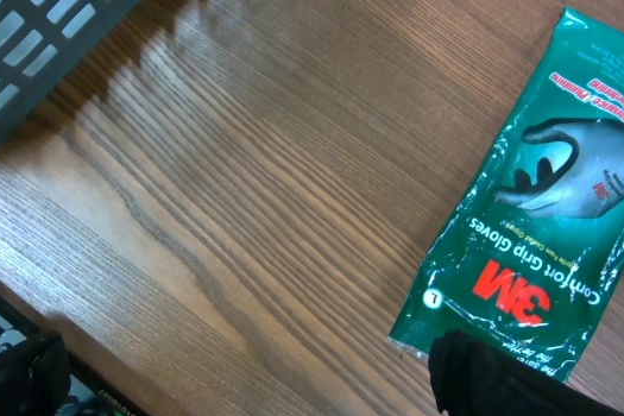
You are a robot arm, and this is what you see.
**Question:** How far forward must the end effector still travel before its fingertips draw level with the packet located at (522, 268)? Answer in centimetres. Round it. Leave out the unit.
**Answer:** 17

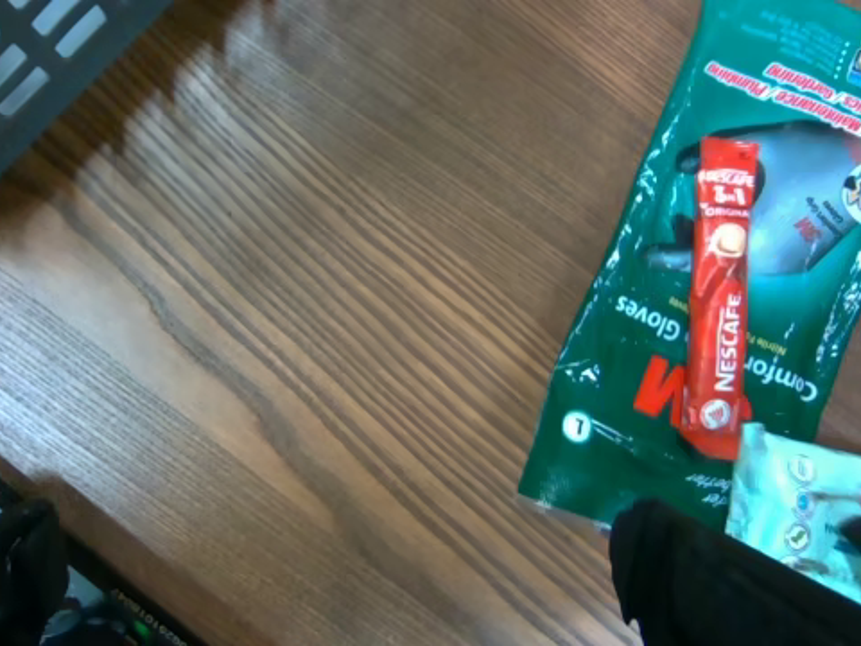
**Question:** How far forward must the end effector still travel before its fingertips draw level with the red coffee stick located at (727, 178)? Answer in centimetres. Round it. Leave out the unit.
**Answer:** 21

